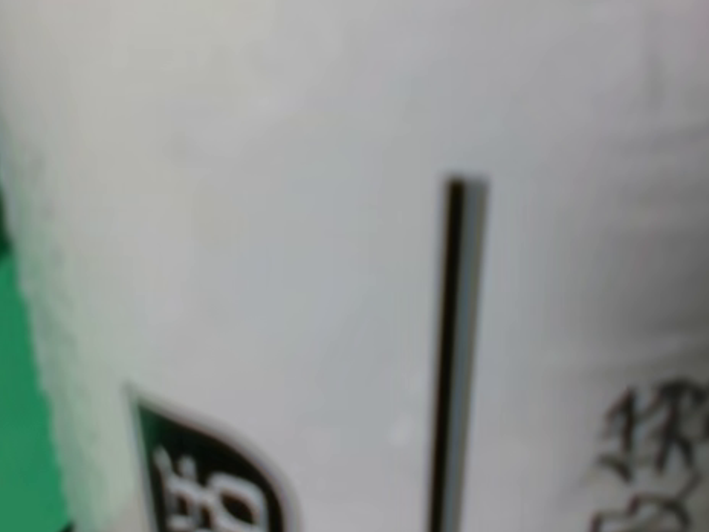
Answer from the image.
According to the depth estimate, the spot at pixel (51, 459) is 0.333 meters from the camera.
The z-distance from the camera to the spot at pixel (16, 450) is 0.335 meters.
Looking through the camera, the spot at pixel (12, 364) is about 0.353 meters away.
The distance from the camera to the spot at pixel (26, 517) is 0.322 meters.
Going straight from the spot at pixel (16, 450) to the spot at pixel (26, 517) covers 0.025 meters.
